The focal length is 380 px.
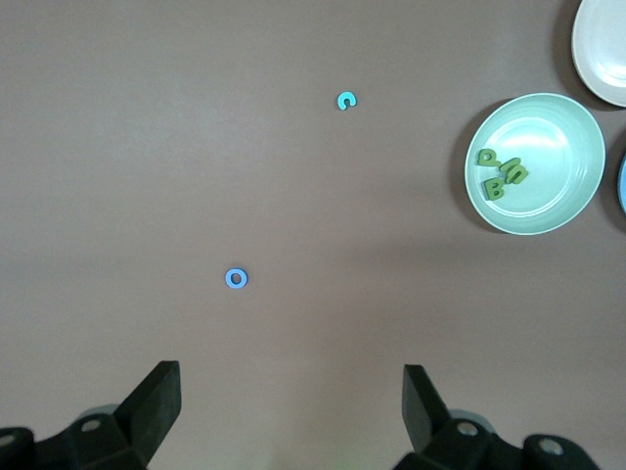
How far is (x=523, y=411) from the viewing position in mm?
643

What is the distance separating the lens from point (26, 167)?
1.826 ft

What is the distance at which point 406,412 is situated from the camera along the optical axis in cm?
14.5

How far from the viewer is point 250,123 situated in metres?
0.545

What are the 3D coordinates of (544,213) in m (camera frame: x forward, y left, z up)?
(0.558, -0.338, 0.037)

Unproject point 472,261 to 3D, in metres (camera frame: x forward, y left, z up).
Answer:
(0.587, -0.244, -0.035)

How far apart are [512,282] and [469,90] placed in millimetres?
300

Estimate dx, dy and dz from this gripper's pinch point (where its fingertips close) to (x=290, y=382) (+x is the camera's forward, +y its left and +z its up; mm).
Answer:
(467, 32, -177)

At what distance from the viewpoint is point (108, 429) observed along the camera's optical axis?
0.103 m

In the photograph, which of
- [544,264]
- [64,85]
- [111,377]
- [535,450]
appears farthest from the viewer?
[111,377]

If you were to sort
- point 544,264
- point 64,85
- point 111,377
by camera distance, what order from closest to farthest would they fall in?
point 64,85, point 544,264, point 111,377

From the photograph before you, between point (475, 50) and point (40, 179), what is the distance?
657 millimetres

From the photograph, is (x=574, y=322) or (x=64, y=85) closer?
(x=64, y=85)

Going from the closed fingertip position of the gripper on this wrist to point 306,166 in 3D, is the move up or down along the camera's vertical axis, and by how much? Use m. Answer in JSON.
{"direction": "up", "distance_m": 0.168}

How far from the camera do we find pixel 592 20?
50.4cm

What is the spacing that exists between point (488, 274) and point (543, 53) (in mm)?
324

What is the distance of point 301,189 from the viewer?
565 mm

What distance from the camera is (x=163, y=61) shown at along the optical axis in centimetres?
52.5

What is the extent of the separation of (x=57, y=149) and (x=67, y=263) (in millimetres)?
175

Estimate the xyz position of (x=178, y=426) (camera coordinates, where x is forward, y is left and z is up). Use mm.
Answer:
(652, 238, -324)

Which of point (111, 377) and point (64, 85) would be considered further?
point (111, 377)

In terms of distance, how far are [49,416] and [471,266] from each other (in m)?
0.754

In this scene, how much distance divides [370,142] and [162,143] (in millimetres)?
302

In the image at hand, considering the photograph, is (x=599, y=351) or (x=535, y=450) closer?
(x=535, y=450)

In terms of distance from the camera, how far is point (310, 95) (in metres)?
0.536

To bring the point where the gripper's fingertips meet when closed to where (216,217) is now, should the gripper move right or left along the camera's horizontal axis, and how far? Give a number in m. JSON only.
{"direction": "left", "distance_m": 0.140}

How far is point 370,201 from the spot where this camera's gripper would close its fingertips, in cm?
43.1
